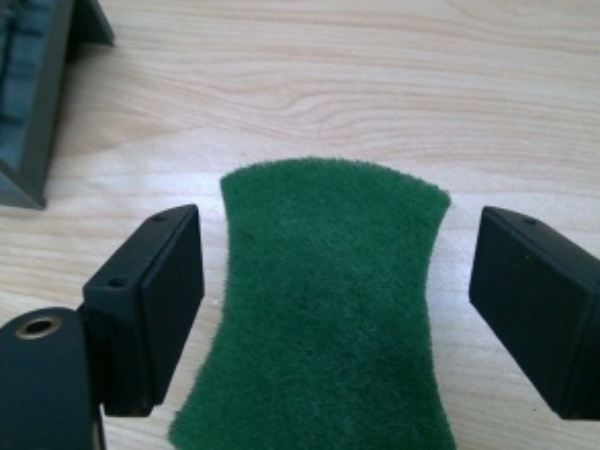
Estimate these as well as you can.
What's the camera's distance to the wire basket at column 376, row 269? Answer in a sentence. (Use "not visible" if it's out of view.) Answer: not visible
How much is the distance from the surface at column 572, row 412 to the surface at column 302, row 281? Tell me briefly. Answer: Around 2.9 inches, point to point.
Locate a green scouring sponge and estimate the distance from the camera (inches). (Use "not visible" if it's out of view.) Answer: column 328, row 313, 4.8 inches
